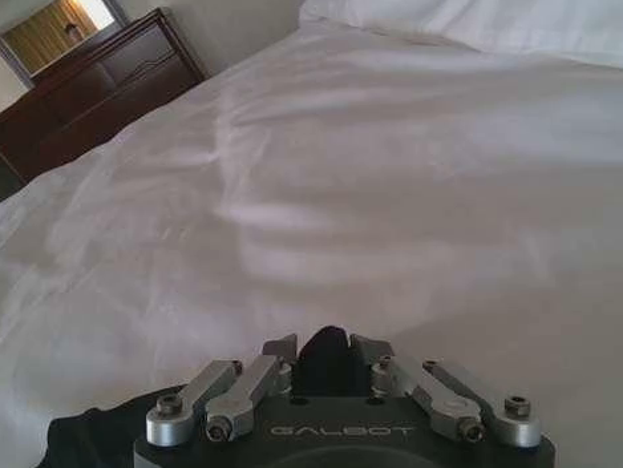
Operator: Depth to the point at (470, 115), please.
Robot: 13.7 in
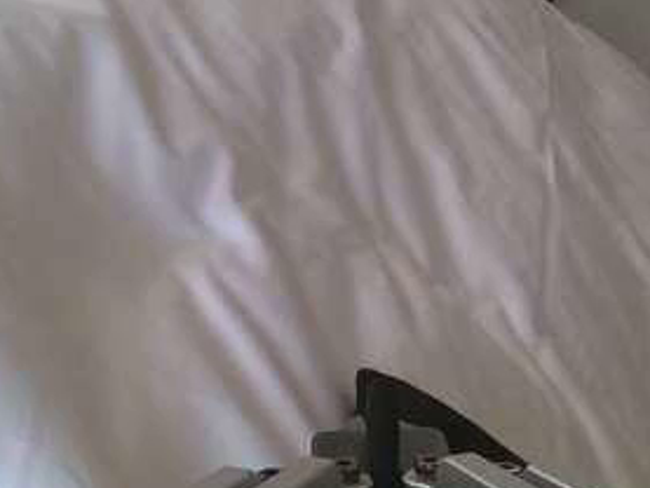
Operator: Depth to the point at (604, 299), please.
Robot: 25.8 in
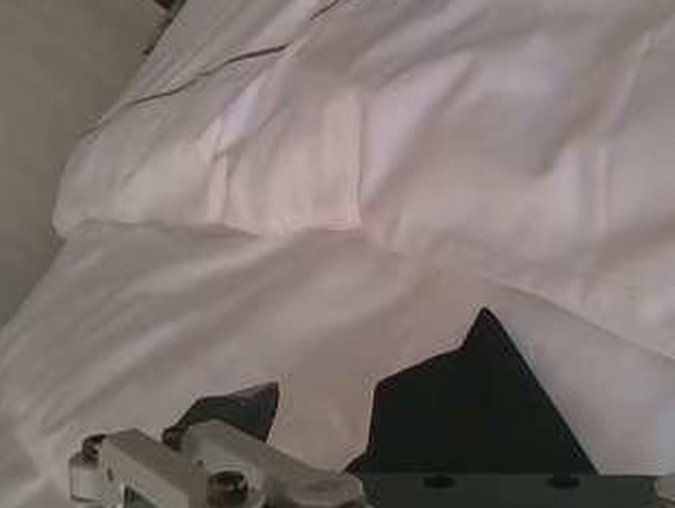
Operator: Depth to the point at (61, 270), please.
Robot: 55.4 in
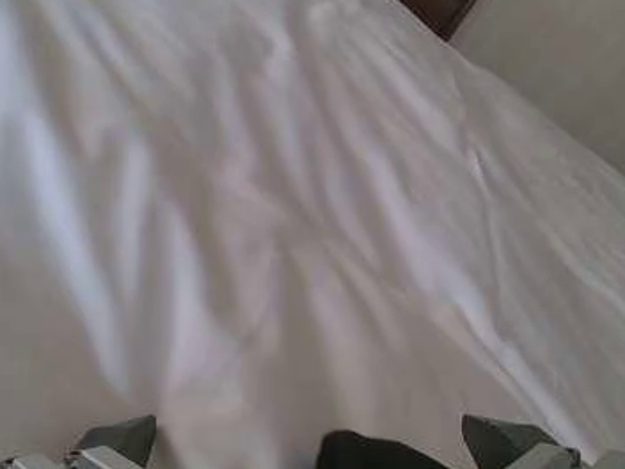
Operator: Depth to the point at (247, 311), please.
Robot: 10.2 in
